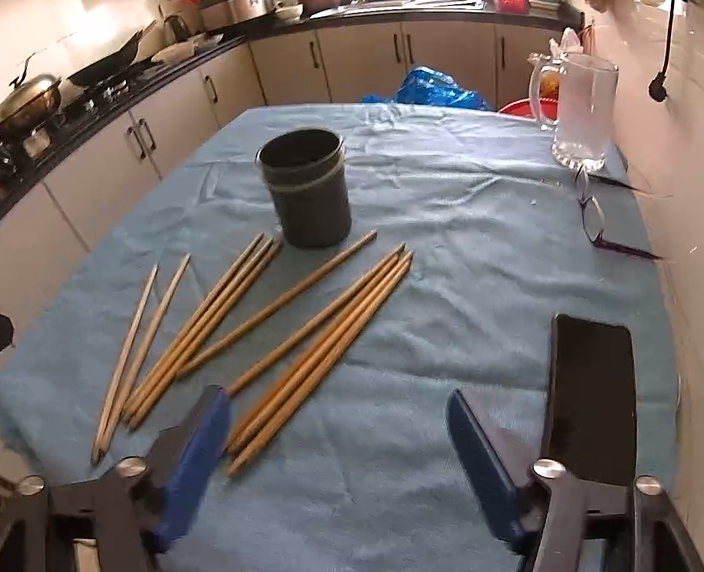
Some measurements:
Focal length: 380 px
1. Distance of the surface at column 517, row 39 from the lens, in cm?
107.1 cm
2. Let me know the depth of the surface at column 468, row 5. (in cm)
116.0 cm
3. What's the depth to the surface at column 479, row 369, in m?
0.264 m
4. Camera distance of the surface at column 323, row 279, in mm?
350 mm
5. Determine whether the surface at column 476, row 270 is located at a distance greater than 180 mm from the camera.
yes
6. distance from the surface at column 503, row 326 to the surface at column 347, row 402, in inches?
5.4 in
